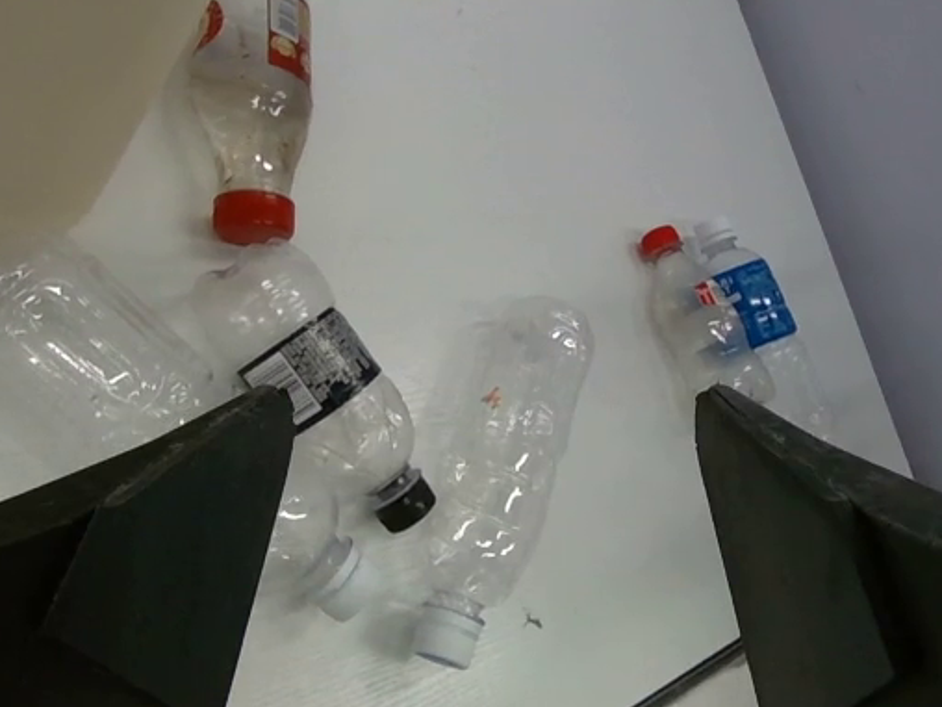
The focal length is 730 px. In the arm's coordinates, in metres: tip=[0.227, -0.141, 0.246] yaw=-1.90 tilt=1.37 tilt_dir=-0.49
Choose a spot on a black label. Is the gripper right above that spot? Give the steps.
Black label: at (321, 362)
Spot straight below the gripper: (192, 530)
Offset right in the image ≈ 0.033 m
Offset up in the image ≈ 0.071 m
Image right, in the arm's axes = (cos(yaw), sin(yaw)) = (cos(-1.90), sin(-1.90)) = (-0.323, -0.946)
Image up, in the arm's axes = (-sin(yaw), cos(yaw)) = (0.946, -0.323)
Move = offset right × image right + offset up × image up = 0.033 × (-0.323, -0.946) + 0.071 × (0.946, -0.323) = (0.057, -0.054) m
Goal = tip + move = (0.227, -0.141) + (0.057, -0.054) = (0.284, -0.195) m
Distance to move = √(0.057² + (-0.054)²) = 0.079 m
Lined up (within 0.02 m)? 0.079 ≥ 0.02, so no
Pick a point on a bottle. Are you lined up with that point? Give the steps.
Bottle: at (510, 431)
Spot straight below the gripper: (192, 530)
Offset right in the image ≈ 0.169 m
Offset up in the image ≈ 0.069 m
Image right, in the arm's axes = (cos(yaw), sin(yaw)) = (cos(-1.90), sin(-1.90)) = (-0.323, -0.946)
Image up, in the arm's axes = (-sin(yaw), cos(yaw)) = (0.946, -0.323)
Move = offset right × image right + offset up × image up = 0.169 × (-0.323, -0.946) + 0.069 × (0.946, -0.323) = (0.011, -0.182) m
Goal = tip + move = (0.227, -0.141) + (0.011, -0.182) = (0.238, -0.323) m
Distance to move = √(0.011² + (-0.182)²) = 0.182 m
Lined up (within 0.02 m)? 0.182 ≥ 0.02, so no
